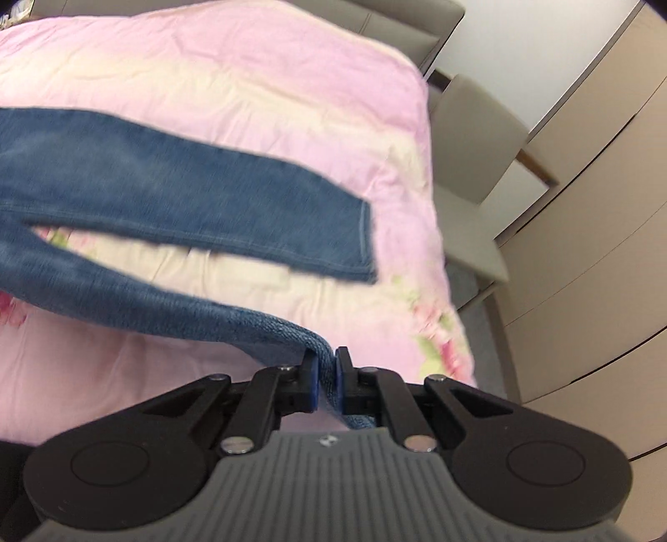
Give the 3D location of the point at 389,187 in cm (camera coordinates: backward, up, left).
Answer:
(-58.2, 18.3, -10.8)

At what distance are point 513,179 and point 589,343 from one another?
80.0 cm

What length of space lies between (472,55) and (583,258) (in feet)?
3.363

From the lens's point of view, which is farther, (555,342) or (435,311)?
(555,342)

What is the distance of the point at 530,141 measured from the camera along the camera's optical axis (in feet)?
4.328

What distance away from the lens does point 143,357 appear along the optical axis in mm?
243

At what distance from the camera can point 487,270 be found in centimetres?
95.8

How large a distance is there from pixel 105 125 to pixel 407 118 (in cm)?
73.1

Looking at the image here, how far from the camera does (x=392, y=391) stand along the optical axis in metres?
0.082

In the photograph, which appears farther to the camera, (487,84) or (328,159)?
(487,84)

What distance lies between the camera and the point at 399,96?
771 millimetres

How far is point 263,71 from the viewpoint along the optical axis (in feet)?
2.044

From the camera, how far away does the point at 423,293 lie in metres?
0.461

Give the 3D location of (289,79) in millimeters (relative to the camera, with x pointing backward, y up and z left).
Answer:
(-649, 499, 111)

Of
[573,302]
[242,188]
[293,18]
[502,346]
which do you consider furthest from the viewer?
[502,346]

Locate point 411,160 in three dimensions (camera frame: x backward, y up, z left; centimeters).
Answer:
(-70.7, 29.6, -19.0)

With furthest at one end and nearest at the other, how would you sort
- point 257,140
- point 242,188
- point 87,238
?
point 257,140 > point 242,188 > point 87,238

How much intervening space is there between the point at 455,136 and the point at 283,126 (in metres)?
0.705

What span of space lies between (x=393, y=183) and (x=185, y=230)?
41.5cm

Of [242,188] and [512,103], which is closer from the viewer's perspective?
[242,188]

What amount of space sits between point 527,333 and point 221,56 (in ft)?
5.466

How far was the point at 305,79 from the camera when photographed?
0.673 metres

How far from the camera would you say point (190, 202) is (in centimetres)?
36.4
